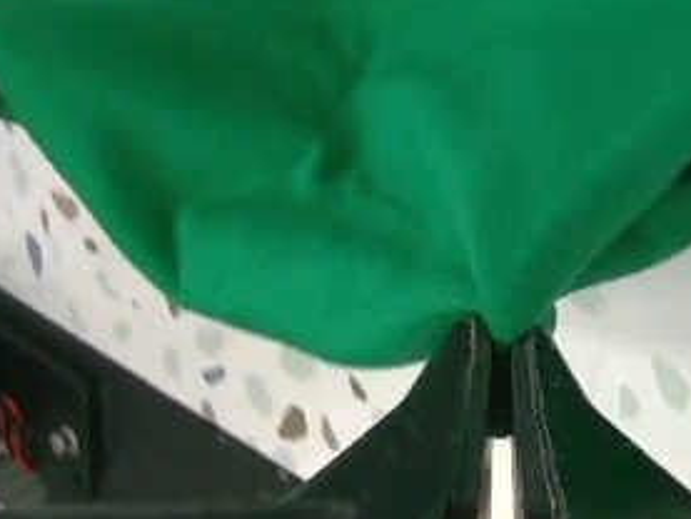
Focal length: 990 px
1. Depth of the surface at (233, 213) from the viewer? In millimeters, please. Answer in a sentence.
The distance from the camera to the surface at (233, 213) is 240 mm.
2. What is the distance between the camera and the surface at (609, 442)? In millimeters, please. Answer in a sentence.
The depth of the surface at (609, 442) is 93 mm.
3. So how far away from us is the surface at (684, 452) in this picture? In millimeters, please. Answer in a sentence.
The camera is separated from the surface at (684, 452) by 265 mm.
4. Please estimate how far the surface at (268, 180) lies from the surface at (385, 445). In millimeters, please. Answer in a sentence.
Between the surface at (268, 180) and the surface at (385, 445), the distance is 155 mm.
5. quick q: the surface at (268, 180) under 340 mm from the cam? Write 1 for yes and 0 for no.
1
